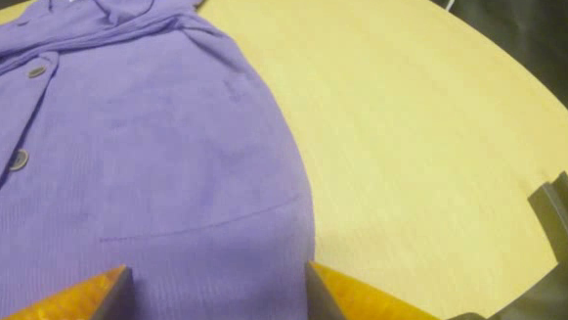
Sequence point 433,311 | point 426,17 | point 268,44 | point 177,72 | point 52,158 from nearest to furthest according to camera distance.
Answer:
point 433,311, point 52,158, point 177,72, point 268,44, point 426,17

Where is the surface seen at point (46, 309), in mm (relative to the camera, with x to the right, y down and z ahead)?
(-85, 69, 81)

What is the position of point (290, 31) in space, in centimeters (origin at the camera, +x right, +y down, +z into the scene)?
(1.4, -16.9, 34.2)

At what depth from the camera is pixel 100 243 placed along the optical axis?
0.154m

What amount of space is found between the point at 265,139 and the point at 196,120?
0.054 m

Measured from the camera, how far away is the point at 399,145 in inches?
9.38

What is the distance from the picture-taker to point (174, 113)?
229 millimetres

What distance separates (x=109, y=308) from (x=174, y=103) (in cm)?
18.5

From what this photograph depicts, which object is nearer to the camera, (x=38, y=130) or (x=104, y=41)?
(x=38, y=130)

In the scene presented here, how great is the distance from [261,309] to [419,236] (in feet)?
0.371

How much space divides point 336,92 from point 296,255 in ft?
0.555

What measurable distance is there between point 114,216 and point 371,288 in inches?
5.90

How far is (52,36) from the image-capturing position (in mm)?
272

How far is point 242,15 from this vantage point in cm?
36.5

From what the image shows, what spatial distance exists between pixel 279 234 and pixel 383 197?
80mm

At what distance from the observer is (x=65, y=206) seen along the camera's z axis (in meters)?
0.165

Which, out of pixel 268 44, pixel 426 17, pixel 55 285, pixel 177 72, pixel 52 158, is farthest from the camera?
pixel 426 17

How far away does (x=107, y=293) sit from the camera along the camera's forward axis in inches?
4.20

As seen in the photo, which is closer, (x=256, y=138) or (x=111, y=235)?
(x=111, y=235)

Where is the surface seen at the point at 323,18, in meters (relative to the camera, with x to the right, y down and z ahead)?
(0.060, -0.208, 0.375)

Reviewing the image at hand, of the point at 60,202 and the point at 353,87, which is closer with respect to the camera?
the point at 60,202

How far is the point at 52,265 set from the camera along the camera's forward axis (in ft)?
0.454

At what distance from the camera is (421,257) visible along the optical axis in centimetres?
18.0
